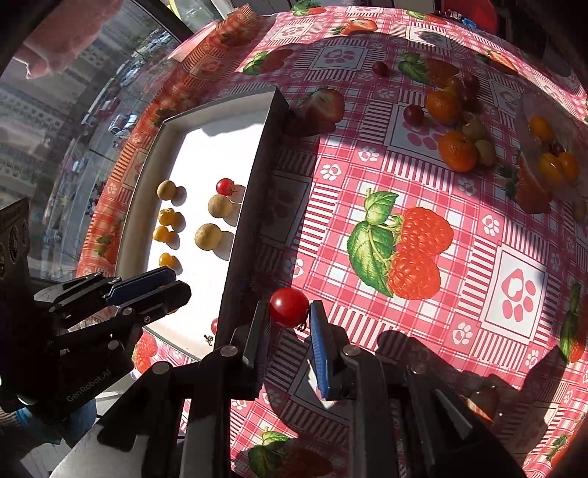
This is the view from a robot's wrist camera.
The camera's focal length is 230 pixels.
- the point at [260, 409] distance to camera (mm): 180
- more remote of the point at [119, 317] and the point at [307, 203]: point at [307, 203]
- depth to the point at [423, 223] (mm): 160
